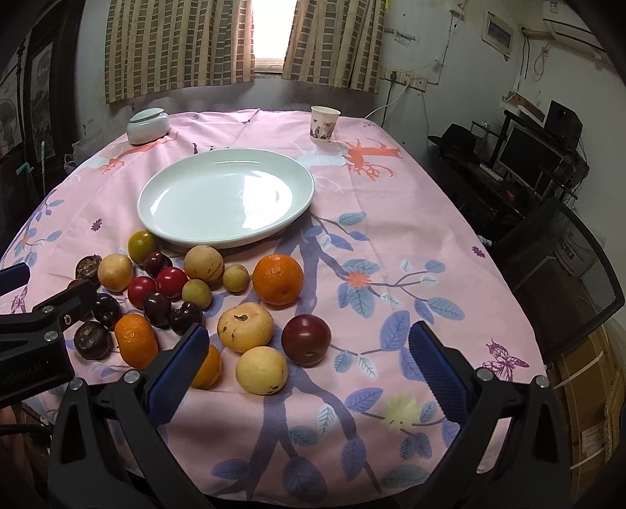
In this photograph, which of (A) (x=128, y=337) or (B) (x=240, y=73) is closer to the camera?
(A) (x=128, y=337)

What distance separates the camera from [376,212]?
338 millimetres

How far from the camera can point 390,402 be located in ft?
0.484

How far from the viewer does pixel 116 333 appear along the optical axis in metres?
0.137

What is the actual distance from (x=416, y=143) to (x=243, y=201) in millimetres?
1298

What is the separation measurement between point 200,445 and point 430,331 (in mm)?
153

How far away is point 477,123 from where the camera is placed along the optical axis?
1068 millimetres

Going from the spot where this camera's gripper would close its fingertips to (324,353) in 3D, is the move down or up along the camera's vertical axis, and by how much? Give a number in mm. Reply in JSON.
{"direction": "down", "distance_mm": 40}

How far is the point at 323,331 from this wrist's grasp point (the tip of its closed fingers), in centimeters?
4.9

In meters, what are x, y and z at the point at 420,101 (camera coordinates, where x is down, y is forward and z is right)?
(-0.874, 1.051, 0.624)

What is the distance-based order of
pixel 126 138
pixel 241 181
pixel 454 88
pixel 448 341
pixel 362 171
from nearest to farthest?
pixel 448 341 < pixel 241 181 < pixel 362 171 < pixel 126 138 < pixel 454 88

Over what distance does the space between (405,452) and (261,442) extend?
105 millimetres

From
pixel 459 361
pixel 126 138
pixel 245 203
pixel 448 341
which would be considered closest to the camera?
pixel 459 361

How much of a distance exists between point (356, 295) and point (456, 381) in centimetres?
17.3

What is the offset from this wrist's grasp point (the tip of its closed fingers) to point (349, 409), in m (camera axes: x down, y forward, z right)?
(0.069, 0.011, 0.026)

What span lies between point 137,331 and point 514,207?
107.0 cm

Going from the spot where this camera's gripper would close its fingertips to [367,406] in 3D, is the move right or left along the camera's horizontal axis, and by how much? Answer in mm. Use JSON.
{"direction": "right", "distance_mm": 40}

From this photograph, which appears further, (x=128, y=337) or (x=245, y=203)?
(x=245, y=203)

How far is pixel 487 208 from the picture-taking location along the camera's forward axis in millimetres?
774

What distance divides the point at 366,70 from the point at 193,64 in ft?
2.682

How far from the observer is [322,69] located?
84.9 cm

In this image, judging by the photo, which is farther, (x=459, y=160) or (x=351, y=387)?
(x=459, y=160)

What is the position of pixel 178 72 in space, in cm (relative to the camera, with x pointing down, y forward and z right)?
(-89.6, 78.5, -63.9)

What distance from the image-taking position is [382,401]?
0.148 metres

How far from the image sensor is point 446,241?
31.1 cm

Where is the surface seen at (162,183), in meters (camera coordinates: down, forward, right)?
(-0.115, 0.318, -0.232)

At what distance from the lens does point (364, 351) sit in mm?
193
